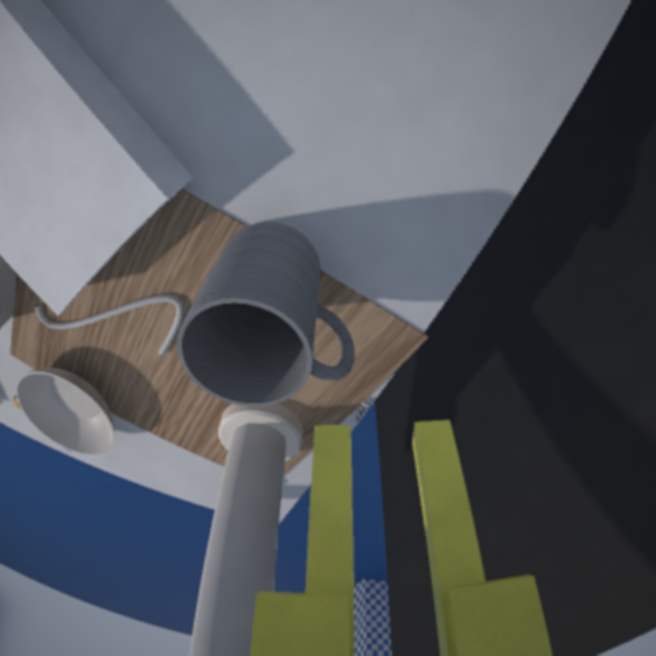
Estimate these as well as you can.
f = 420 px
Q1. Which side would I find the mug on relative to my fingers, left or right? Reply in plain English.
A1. Left, as far as I can tell.

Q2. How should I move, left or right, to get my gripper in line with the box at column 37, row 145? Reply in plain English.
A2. Left, that's it.

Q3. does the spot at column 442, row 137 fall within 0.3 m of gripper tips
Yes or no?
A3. yes

